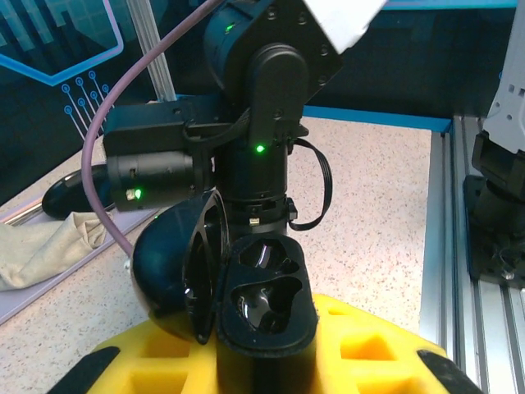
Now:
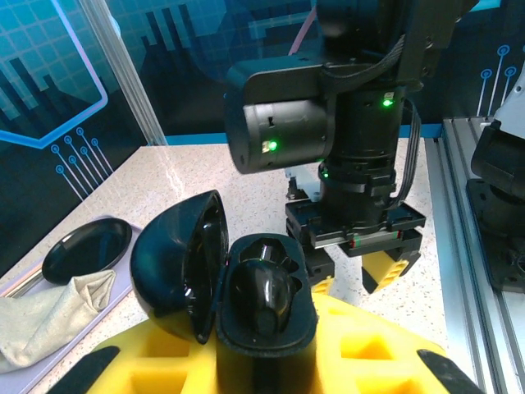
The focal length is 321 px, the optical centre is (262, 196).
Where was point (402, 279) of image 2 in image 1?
[387, 257]
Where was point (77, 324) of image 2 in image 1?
[72, 257]
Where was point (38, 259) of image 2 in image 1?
[39, 194]
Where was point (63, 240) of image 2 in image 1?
[65, 179]
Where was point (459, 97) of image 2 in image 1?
[473, 95]
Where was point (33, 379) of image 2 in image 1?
[26, 300]
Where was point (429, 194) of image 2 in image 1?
[427, 184]
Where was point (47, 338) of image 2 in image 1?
[43, 265]
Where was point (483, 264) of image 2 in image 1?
[466, 254]
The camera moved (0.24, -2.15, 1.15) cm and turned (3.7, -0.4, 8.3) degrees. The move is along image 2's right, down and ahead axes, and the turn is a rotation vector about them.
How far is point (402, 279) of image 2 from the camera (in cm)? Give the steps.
Match in image 1: (387, 257)
Lens distortion: small
With the camera's turn undone = (387, 257) rotated by (-3.7, 0.4, -8.3) degrees = (400, 260)
Shift in y = 260 - 279 = -19 px
Pixels from centre = 260 - 196 = 64 px
Depth = (focal length * move down - pixels from centre * move ahead) / shift = (321 * (-2.15) - 64 * 1.15) / (-19) = (-690.15 - 73.6) / (-19) = -763.75 / (-19) = 40.2 cm
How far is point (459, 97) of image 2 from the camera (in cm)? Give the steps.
Match in image 1: (473, 95)
Lens distortion: small
With the camera's turn undone = (473, 95) rotated by (-3.7, 0.4, -8.3) degrees = (457, 88)
Shift in y = 88 - 97 = -9 px, too small to triangulate
Depth: about 62.0 cm
